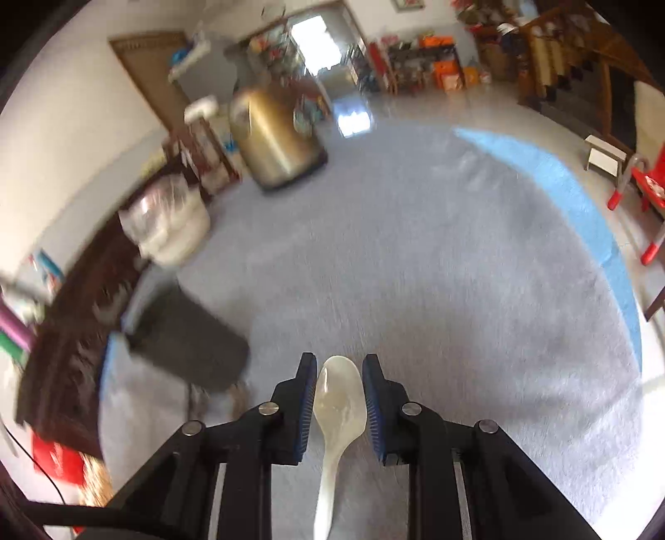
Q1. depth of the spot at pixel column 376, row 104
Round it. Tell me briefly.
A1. Around 112 inches.

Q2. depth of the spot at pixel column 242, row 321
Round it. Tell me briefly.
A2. Around 11 inches.

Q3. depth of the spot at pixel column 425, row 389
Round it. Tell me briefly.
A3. Around 6 inches.

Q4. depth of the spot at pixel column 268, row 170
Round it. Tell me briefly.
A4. Around 16 inches.

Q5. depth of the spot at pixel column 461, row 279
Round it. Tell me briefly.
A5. Around 8 inches.

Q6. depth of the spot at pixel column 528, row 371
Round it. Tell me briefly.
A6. Around 5 inches.

